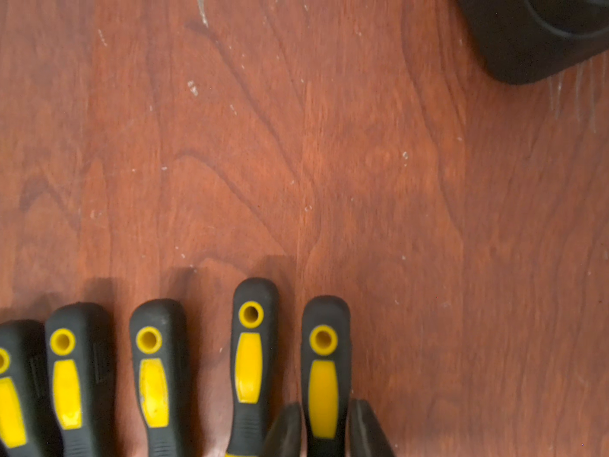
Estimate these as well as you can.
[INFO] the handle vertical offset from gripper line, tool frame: Up 0.6 inches.
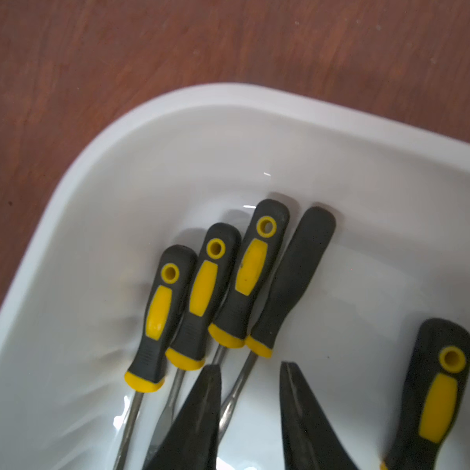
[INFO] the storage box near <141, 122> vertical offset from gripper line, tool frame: Up 3.2 inches.
